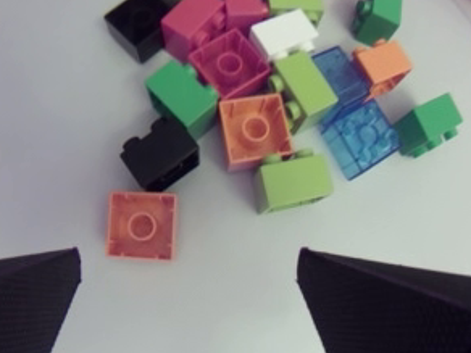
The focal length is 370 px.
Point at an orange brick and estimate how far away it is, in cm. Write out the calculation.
Pixel: (142, 224)
Edges: (107, 223), (175, 228)
Span in pixels = √((175 - 107)² + (228 - 223)²) = 68 px
Real span ≈ 3.2 cm
Distance = focal length × real span / span in pixels = 370 × 3.2 / 68 = 17.4 cm
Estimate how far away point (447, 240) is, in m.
0.178
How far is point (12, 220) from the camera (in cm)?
18.9
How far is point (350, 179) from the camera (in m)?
0.186
